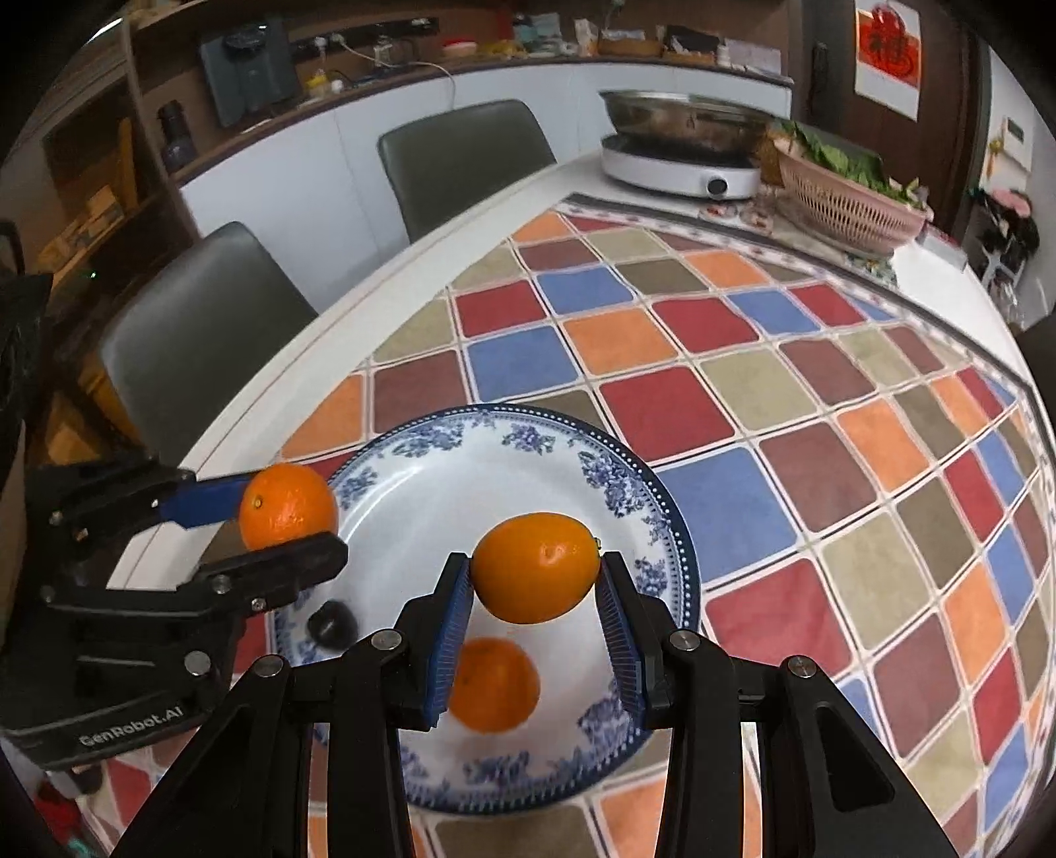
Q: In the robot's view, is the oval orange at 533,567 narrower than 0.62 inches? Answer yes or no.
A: no
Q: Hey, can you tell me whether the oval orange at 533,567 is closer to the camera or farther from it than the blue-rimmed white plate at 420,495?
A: closer
